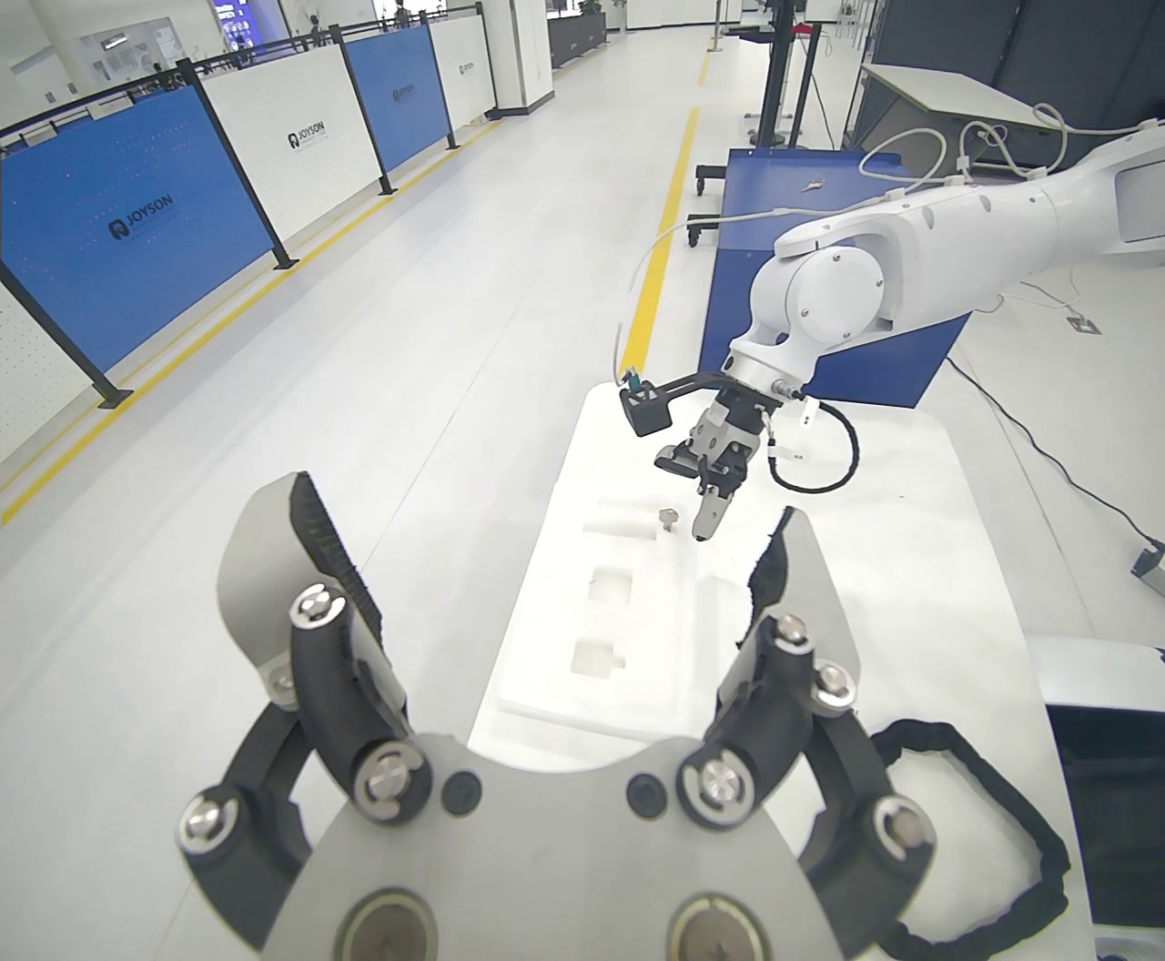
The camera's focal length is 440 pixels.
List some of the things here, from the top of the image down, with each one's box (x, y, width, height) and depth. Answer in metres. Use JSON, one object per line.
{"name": "white pillar", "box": [481, 0, 72, 113], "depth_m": 4.565}
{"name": "white partition panel", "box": [430, 15, 65, 115], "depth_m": 4.279}
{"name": "blue partition panel", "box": [348, 25, 103, 145], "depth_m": 3.567}
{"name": "white partition panel", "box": [205, 46, 175, 192], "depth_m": 2.802}
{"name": "blue table", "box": [699, 148, 270, 259], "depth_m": 0.742}
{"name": "small metal part", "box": [289, 583, 57, 47], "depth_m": 0.080}
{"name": "small metal part", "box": [775, 613, 32, 33], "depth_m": 0.083}
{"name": "small metal part", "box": [812, 659, 44, 56], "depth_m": 0.077}
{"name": "small metal part", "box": [353, 741, 71, 82], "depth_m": 0.059}
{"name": "small metal part", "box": [680, 749, 75, 79], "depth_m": 0.057}
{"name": "small metal part", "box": [441, 770, 41, 47], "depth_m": 0.059}
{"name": "small metal part", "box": [626, 774, 41, 46], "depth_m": 0.059}
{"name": "small metal part", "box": [177, 794, 61, 61], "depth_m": 0.060}
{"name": "small metal part", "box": [872, 795, 64, 66], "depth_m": 0.061}
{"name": "small metal part", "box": [334, 889, 103, 72], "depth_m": 0.048}
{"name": "small metal part", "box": [667, 895, 101, 66], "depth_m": 0.047}

